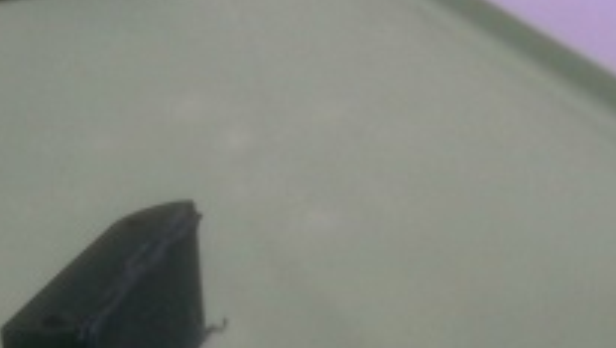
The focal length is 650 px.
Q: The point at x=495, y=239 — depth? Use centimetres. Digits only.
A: 20.7
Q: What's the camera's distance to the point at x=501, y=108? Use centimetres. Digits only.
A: 25.2
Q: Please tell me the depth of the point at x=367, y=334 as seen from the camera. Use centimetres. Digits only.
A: 18.5
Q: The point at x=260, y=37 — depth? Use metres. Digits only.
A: 0.285
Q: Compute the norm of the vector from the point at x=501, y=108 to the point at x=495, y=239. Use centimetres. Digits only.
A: 6.7
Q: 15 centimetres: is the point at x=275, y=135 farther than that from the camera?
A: yes
